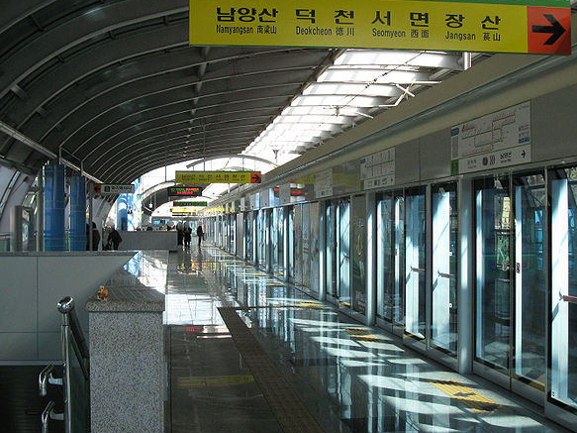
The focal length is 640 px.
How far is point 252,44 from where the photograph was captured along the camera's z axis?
5.01 metres

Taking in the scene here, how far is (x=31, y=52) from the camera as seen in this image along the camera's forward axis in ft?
39.3

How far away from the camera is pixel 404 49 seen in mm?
5195

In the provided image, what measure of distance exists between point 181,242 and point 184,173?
83.5ft

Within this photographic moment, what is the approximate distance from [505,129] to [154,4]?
24.3 ft

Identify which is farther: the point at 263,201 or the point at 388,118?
the point at 263,201

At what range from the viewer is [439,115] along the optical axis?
24.4 ft

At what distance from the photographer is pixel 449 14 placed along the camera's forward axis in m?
5.20

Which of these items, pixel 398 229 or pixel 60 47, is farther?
pixel 60 47

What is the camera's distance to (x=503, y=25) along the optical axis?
5.19 m

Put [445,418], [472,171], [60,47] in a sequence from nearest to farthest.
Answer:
[445,418] < [472,171] < [60,47]

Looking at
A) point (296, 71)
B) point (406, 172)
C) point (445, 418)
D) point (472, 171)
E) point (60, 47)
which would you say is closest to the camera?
point (445, 418)

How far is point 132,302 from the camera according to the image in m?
3.61

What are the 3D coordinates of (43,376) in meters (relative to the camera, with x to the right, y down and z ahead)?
(-1.51, 0.98, 3.97)

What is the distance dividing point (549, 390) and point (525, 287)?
1.02 m

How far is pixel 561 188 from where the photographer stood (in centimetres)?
533

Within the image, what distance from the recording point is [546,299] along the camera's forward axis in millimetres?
5430

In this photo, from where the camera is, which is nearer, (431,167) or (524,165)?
(524,165)

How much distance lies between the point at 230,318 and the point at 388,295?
108 inches

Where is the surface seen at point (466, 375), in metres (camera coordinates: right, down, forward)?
(1.92, 1.71, 6.85)

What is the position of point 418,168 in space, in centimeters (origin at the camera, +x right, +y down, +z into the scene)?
(163, -60, 794)

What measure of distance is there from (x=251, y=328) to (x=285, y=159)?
1193 inches

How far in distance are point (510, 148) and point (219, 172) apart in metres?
20.4
